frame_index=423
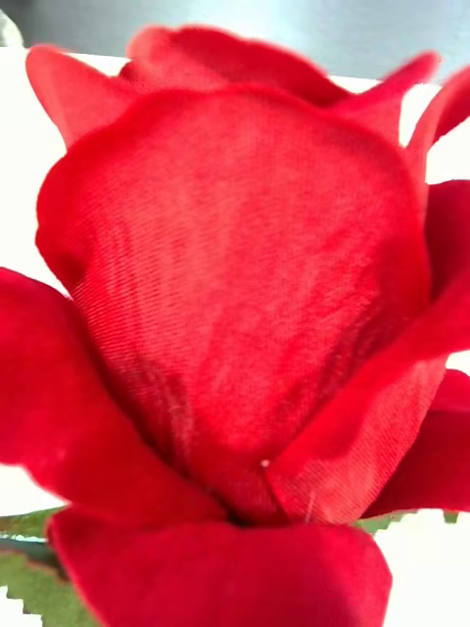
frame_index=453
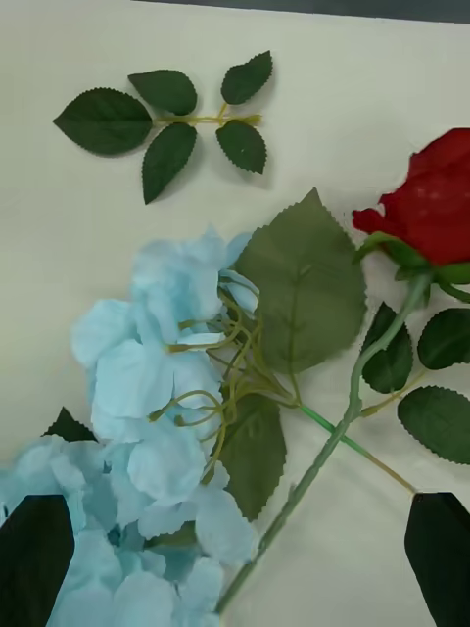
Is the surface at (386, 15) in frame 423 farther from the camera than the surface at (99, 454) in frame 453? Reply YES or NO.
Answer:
YES
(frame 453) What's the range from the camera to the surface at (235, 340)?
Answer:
24.4 cm
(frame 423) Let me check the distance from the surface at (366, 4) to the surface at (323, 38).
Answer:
4.0 cm
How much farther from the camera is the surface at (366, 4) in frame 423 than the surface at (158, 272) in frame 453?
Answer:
10.1 cm
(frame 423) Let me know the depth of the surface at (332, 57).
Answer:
29.0 cm
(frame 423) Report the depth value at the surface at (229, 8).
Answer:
30.3 cm
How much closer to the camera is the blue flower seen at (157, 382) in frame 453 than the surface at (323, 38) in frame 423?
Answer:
11.6 cm
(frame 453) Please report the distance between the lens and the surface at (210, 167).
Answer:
26.5 cm
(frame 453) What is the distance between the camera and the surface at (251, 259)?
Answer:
25.5 cm
